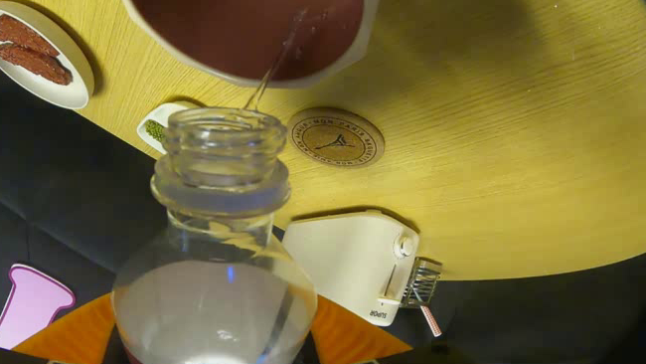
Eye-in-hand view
Estimate the real-world distance between the coaster at (337, 139) and the tilted bottle at (215, 287). 0.231 m
Depth to the point at (451, 217), please. 0.412 m
Find the distance between the coaster at (337, 139) and the camera. 0.296 m
What's the range from the camera to the tilted bottle at (215, 287)? 0.083 m
how far away is the point at (304, 121) from the camera in this shot 0.284 m
In terms of depth, which comes first from the camera: the point at (47, 29) or the point at (251, 259)? The point at (251, 259)
How far would I have to move to get from the point at (47, 29) to the point at (251, 259) in a straight line? 0.310 m
